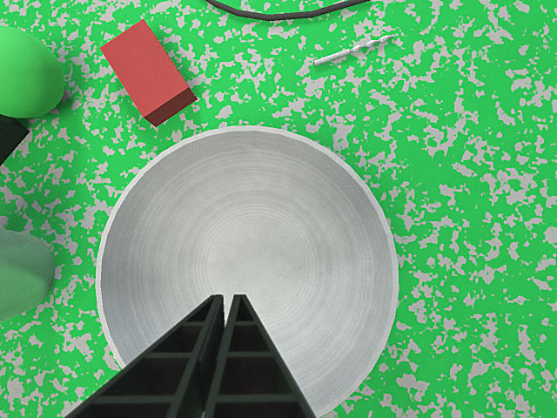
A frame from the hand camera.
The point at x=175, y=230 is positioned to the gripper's left.
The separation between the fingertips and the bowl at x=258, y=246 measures 11.1 cm.
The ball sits 19.7 cm from the camera.
